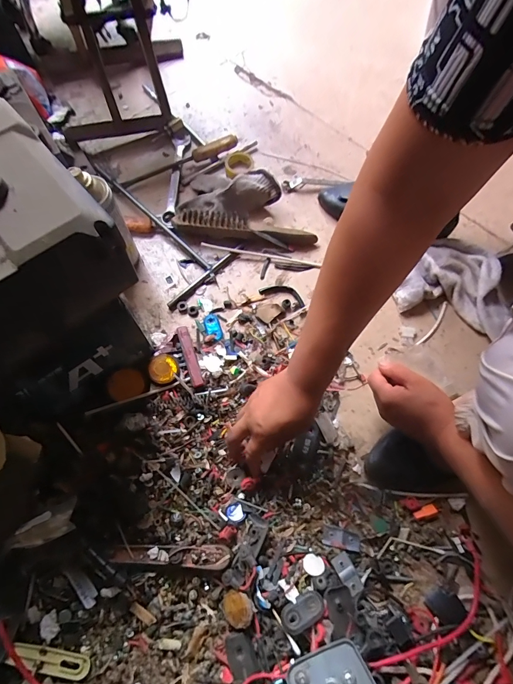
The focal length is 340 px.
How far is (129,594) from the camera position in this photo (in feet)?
1.316

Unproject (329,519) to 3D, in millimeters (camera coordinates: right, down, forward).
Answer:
(97, 238, 448)

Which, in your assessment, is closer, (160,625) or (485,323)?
(160,625)

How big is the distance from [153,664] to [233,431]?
0.282 m

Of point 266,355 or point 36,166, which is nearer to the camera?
point 36,166

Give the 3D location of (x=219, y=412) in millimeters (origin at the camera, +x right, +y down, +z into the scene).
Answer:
(-54, 105, 496)

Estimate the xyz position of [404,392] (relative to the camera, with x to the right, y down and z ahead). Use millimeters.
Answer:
(184, 63, 428)

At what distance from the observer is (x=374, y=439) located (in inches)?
19.59

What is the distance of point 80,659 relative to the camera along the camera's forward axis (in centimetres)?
36.9

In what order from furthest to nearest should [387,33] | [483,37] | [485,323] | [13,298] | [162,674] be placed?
[387,33], [485,323], [162,674], [13,298], [483,37]

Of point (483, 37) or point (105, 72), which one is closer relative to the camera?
point (483, 37)

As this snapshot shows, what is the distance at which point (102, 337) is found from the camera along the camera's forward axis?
419 mm

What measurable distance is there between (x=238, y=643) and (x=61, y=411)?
1.203 ft

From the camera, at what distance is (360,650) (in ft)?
1.170

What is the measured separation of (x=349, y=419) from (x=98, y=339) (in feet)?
1.206

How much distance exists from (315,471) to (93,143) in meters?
0.754

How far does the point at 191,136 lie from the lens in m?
0.729

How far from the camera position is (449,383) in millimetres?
529

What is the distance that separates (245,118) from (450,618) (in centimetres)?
93.0

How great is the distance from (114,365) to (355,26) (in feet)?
3.500

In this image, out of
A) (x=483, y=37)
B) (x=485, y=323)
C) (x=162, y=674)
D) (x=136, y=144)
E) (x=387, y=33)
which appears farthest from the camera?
(x=387, y=33)

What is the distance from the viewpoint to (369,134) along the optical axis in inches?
29.97

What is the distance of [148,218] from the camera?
2.041 feet
